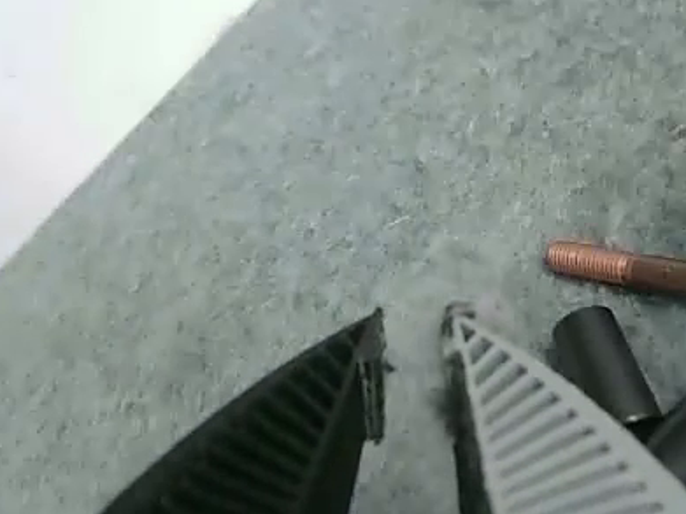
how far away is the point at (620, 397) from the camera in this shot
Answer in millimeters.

about 190 mm

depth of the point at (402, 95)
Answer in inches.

about 12.7 in

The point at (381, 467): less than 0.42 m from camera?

yes

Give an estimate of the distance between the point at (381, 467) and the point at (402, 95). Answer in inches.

about 6.0 in

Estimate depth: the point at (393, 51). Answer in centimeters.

about 34.1 cm

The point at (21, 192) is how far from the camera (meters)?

about 0.469 m

